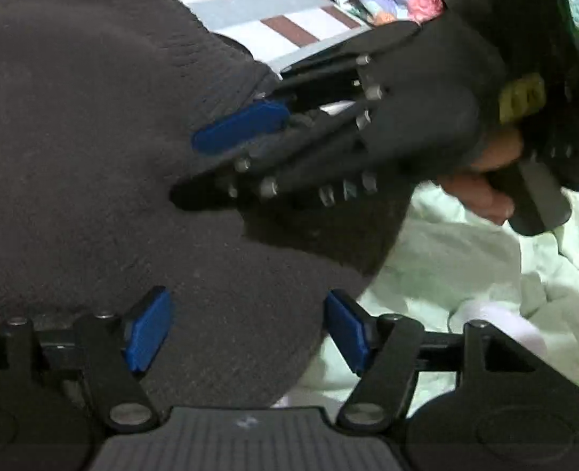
> Tell me the distance from the camera to the surface at (554,114). Round it.
12 centimeters
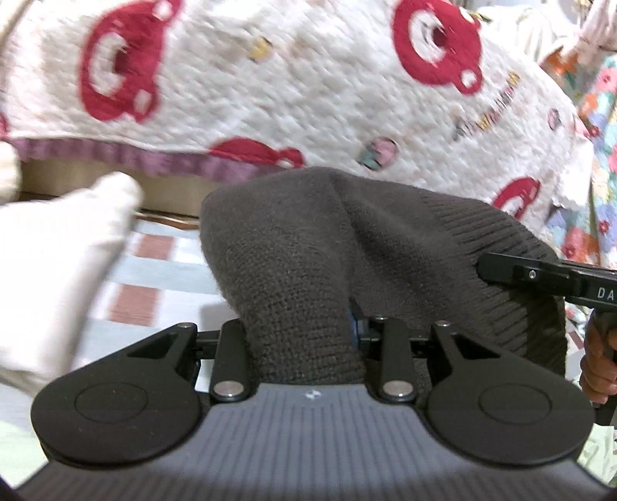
> Tell me the distance from the camera to the surface at (528,105). Round it.
48 centimeters
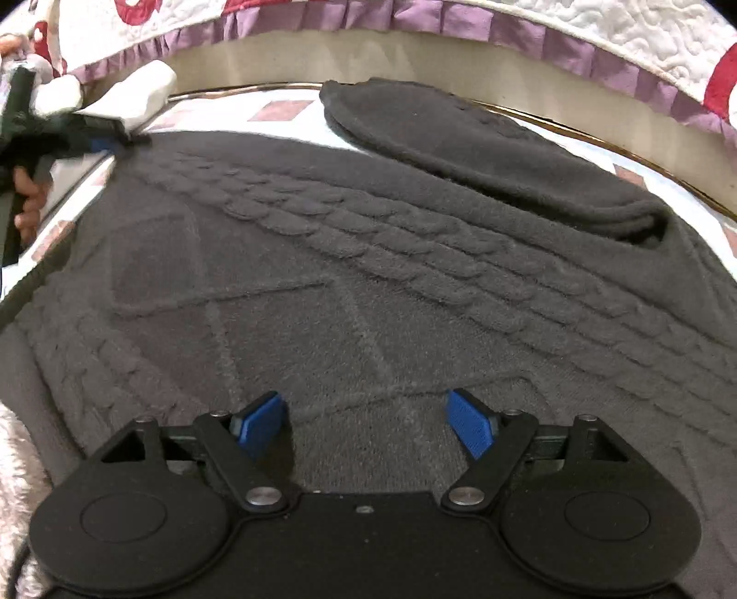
> Tell me the distance from the camera to the surface at (587,424). Round it.
8 centimeters
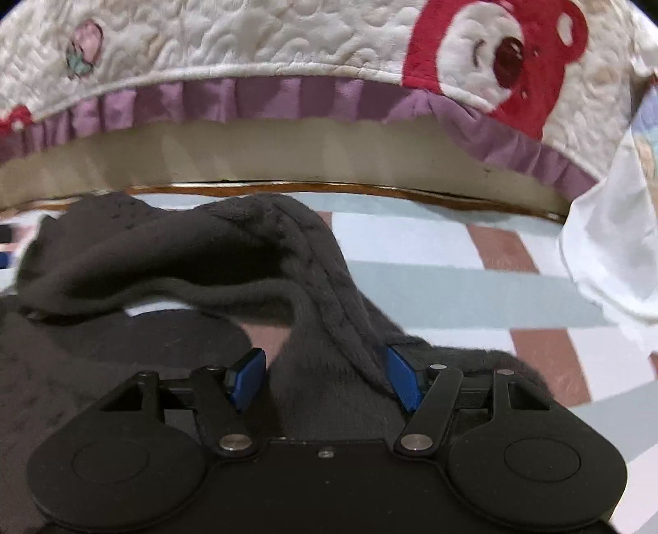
> Tell me the distance from the camera to the surface at (231,154). Round it.
29 centimeters
